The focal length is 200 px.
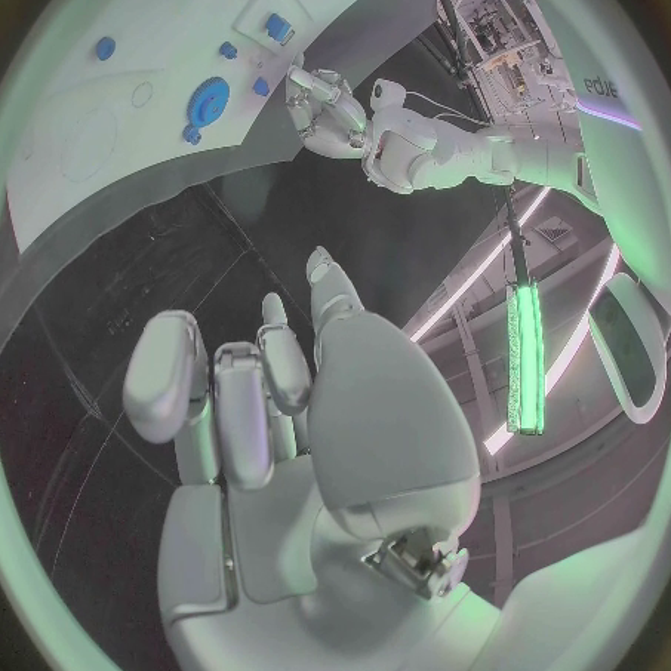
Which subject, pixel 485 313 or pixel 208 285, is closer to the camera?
pixel 208 285

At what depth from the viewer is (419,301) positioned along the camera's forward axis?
137.4 centimetres

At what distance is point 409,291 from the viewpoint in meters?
1.32

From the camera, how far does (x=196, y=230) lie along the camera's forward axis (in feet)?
2.18

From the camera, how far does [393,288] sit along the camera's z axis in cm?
128.6

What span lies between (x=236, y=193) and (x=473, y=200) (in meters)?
1.51

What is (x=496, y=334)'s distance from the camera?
2.39 metres

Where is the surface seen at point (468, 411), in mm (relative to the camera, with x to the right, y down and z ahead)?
(1807, 818, 2292)

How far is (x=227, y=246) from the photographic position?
78.8cm

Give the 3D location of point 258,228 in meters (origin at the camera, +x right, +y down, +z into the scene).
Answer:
(-0.369, -0.412, 0.866)

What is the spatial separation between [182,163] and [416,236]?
4.099ft

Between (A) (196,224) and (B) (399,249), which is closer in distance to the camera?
(A) (196,224)

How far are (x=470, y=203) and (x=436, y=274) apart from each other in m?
0.51

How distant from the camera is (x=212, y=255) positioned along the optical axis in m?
0.75

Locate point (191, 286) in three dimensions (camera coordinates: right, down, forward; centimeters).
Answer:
(-60.5, -16.6, 70.3)

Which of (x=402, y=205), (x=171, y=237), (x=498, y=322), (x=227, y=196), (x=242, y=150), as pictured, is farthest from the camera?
(x=498, y=322)

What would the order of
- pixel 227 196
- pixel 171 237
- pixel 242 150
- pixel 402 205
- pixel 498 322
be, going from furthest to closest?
pixel 498 322, pixel 402 205, pixel 227 196, pixel 171 237, pixel 242 150

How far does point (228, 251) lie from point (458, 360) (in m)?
3.03

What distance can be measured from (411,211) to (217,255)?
1088mm

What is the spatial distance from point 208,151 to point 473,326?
3473mm

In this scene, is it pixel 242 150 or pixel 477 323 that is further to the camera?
pixel 477 323

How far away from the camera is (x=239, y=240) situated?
0.81 metres

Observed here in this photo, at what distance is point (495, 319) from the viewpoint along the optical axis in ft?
8.22
